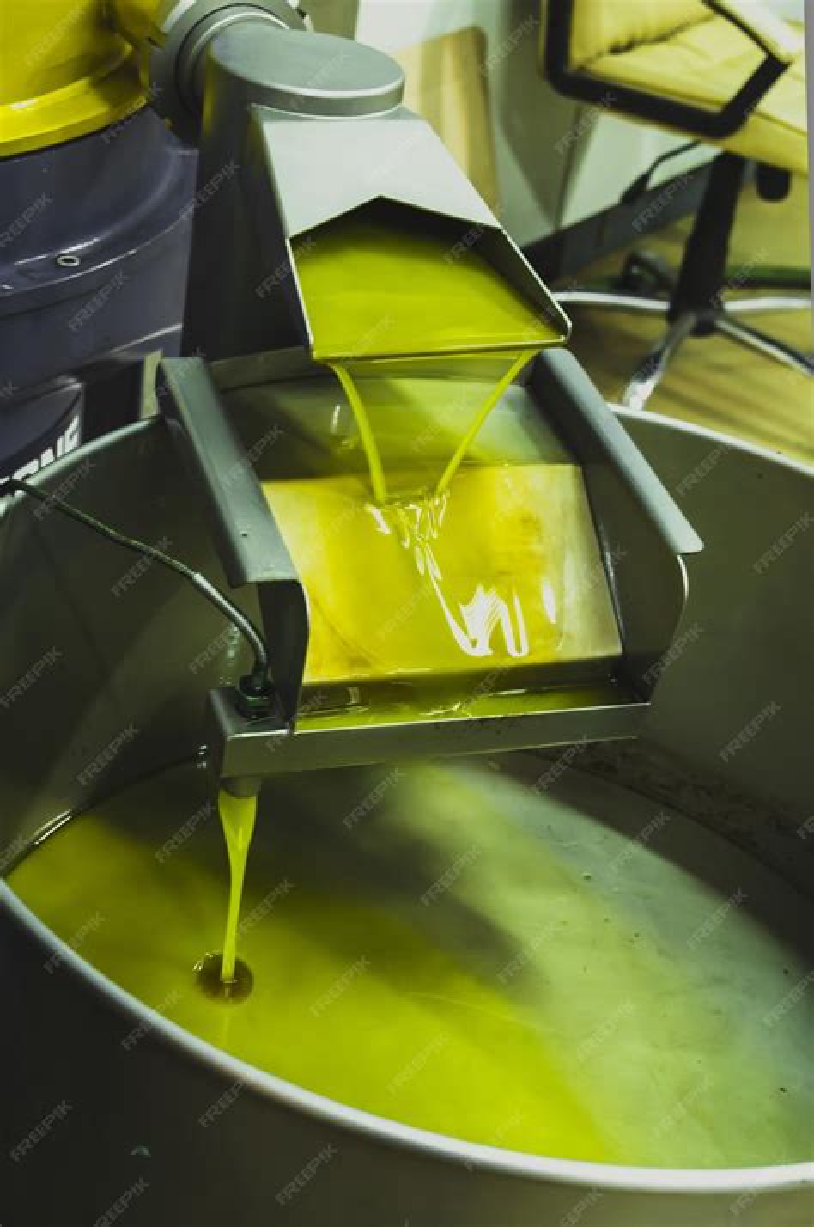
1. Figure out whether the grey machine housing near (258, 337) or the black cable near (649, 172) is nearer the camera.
grey machine housing
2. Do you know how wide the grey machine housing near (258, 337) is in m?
0.30
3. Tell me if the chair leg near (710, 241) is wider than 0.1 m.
No.
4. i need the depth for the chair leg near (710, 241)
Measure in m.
3.63
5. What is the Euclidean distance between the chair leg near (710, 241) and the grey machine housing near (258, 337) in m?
1.78
